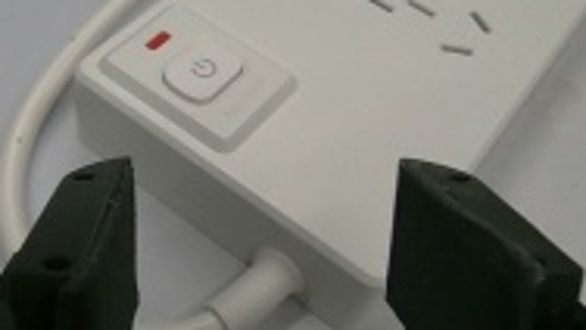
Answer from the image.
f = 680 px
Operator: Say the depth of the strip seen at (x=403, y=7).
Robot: 7.2in
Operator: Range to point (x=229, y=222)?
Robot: 5.9in
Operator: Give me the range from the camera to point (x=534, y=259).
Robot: 3.1in
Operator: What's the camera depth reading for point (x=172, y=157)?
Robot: 5.8in
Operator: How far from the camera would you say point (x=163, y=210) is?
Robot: 6.4in
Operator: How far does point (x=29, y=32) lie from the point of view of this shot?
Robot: 7.4in
